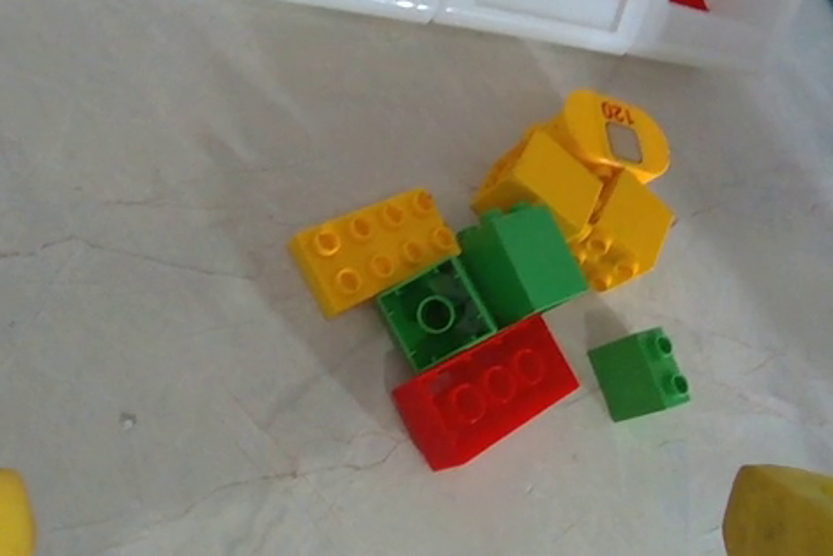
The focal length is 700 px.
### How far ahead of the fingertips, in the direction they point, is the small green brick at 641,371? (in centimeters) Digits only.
15.8

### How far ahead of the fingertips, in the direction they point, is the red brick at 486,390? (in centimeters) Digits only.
12.5

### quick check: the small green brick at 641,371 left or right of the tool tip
right

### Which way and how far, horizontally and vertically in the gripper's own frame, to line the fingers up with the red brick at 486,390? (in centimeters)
right: 3.9; down: 7.8

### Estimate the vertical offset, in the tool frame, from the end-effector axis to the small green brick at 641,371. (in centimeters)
down: 9.5

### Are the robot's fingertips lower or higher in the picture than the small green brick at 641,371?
lower

